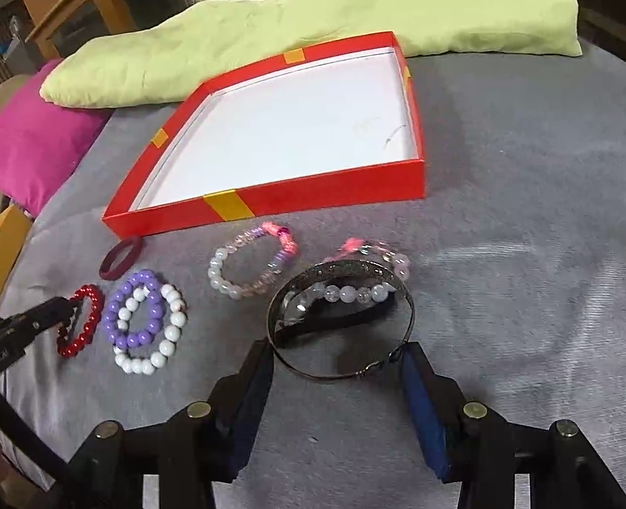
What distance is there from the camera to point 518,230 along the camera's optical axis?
0.152 metres

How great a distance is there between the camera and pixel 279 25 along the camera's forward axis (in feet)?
1.181

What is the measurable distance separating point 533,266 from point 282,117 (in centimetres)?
24.8

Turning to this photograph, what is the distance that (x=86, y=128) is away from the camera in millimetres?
471

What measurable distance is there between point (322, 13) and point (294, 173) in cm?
29.2

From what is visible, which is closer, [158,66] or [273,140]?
[273,140]

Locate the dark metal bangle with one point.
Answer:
[342, 366]

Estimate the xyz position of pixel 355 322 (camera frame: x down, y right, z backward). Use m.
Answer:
(0.032, 0.020, -0.149)

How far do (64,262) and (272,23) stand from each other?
0.402m

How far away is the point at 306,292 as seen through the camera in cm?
15.6

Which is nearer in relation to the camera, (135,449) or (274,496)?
(135,449)

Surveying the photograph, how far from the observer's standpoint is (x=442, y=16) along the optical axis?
0.966 feet

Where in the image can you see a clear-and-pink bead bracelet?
(371, 293)

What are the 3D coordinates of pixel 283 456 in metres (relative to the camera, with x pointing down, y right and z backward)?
(0.088, -0.014, -0.122)

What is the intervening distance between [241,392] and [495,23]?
44.3cm

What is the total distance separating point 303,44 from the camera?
35.4 cm

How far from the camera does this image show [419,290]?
0.150 m

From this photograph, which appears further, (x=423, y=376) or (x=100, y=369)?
(x=100, y=369)

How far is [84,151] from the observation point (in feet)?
1.572
